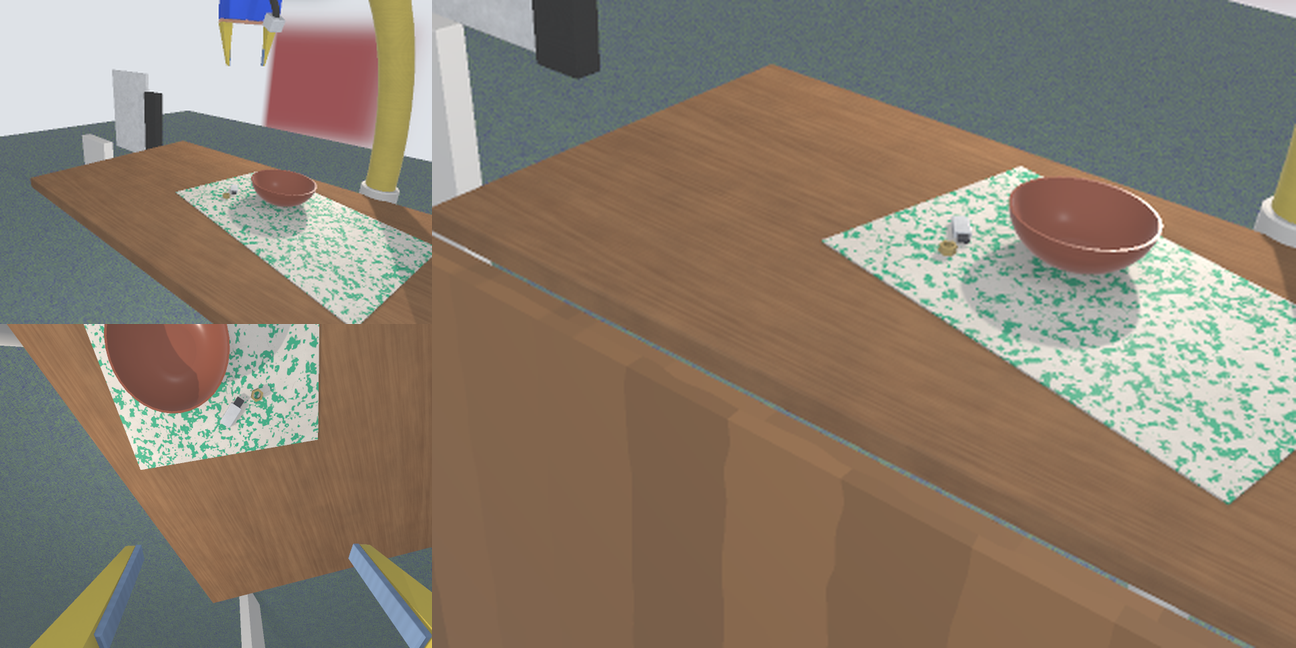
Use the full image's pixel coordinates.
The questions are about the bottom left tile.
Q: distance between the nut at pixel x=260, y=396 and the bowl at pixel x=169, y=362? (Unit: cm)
13.9 cm
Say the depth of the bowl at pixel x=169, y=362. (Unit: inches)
12.8 in
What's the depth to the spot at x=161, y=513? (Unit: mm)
461 mm
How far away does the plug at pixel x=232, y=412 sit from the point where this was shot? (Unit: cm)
35.0 cm
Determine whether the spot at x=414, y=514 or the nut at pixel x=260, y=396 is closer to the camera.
The nut at pixel x=260, y=396
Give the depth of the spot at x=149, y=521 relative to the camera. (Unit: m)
1.619 m
